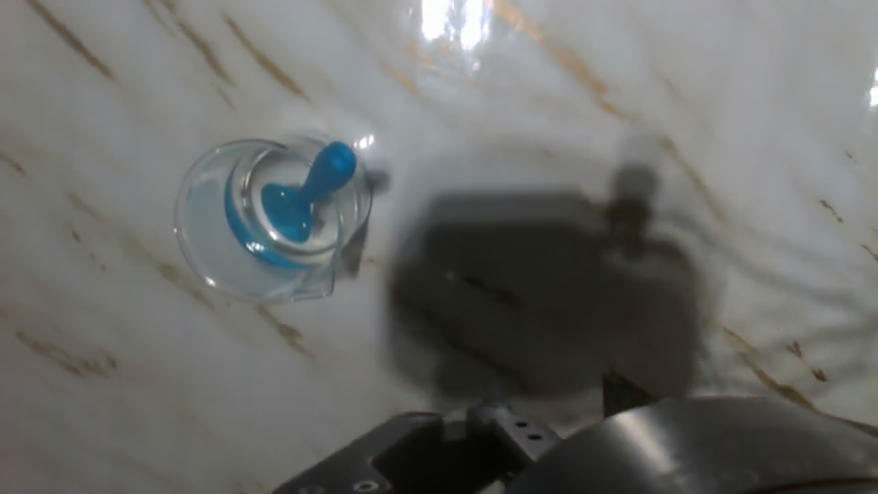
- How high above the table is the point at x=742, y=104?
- approximately 0.0 inches
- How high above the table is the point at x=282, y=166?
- approximately 0.8 inches
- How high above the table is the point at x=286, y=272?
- approximately 1.8 inches
